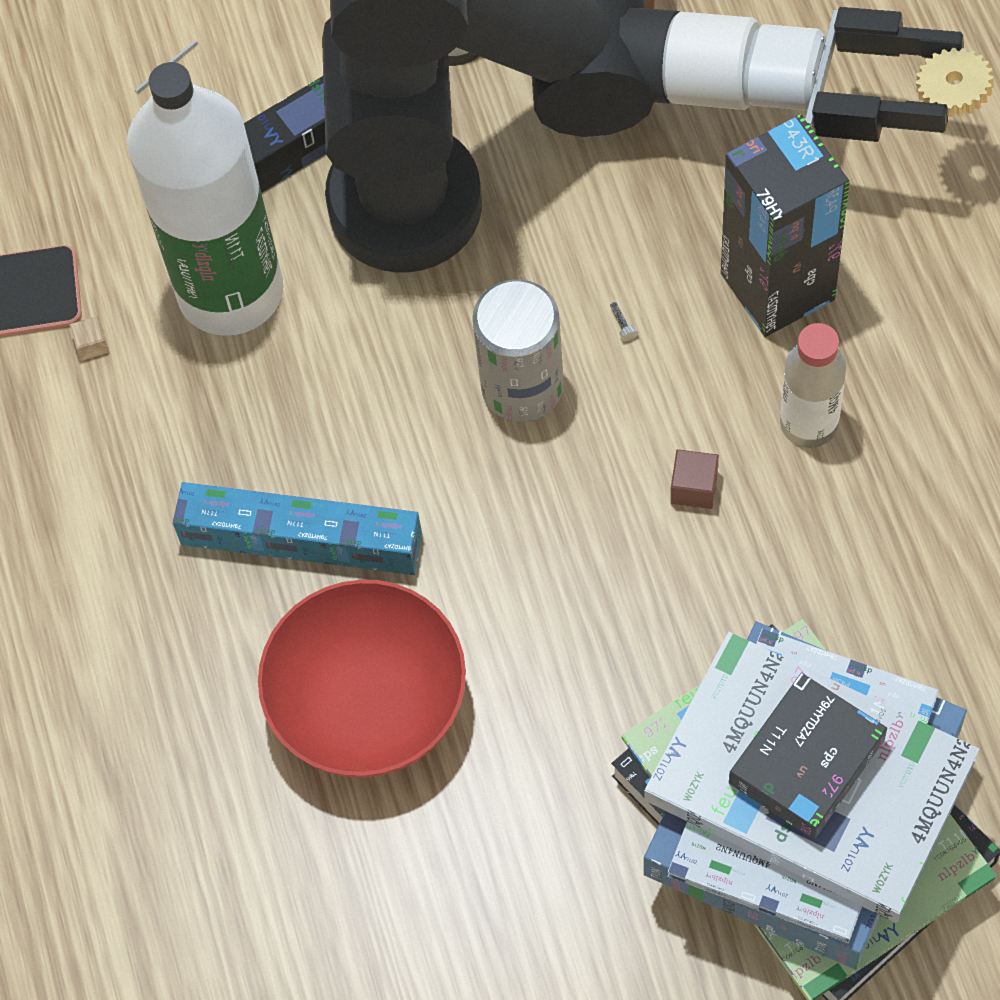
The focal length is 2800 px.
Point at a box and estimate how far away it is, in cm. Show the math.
Pixel: (783, 224)
Edges: (723, 222), (843, 228)
Apparent span = √((843 - 723)² + (228 - 222)²) = 120 px
True span ≈ 9.6 cm
Distance from the camera = focal length × true span / apparent span = 2800 × 9.6 / 120 = 224.0 cm
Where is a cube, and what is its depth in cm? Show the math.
Pixel: (694, 479)
Edges: (691, 505), (697, 452)
Apparent span = √((697 - 691)² + (505 - 452)²) = 53 px
True span ≈ 4.1 cm
Distance from the camera = focal length × true span / apparent span = 2800 × 4.1 / 53 = 216.6 cm
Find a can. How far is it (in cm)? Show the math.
Pixel: (518, 350)
Edges: (477, 355), (560, 345)
Apparent span = √((560 - 477)² + (355 - 345)²) = 84 px
True span ≈ 6.3 cm
Distance from the camera = focal length × true span / apparent span = 2800 × 6.3 / 84 = 210.0 cm
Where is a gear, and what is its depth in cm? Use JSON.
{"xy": [955, 69], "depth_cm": 217.8}
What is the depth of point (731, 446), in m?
2.203
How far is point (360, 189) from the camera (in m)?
2.241
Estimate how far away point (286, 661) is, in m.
2.117
